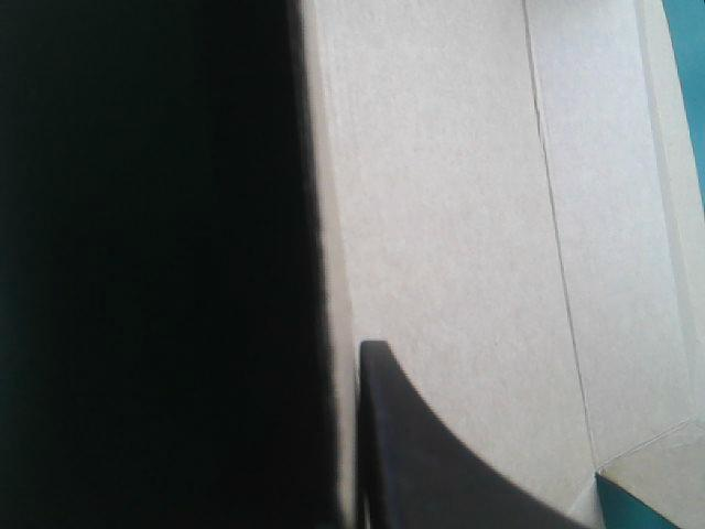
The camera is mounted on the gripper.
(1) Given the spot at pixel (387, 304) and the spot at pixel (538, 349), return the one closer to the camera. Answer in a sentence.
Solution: For the spot at pixel (387, 304) versus the spot at pixel (538, 349), closer to the camera is the spot at pixel (387, 304).
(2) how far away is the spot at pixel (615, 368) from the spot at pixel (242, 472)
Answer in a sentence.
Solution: The real-world distance between the spot at pixel (242, 472) and the spot at pixel (615, 368) is approximately 12.6 inches.
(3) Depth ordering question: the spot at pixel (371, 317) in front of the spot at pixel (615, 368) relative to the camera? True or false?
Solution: True
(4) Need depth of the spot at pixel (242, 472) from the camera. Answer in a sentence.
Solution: The spot at pixel (242, 472) sits 2.8 inches from the camera.
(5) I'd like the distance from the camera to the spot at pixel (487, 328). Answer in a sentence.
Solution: Along the camera's viewing axis, the spot at pixel (487, 328) is 9.6 inches out.
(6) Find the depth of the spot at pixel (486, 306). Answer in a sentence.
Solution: The range from the camera to the spot at pixel (486, 306) is 9.6 inches.
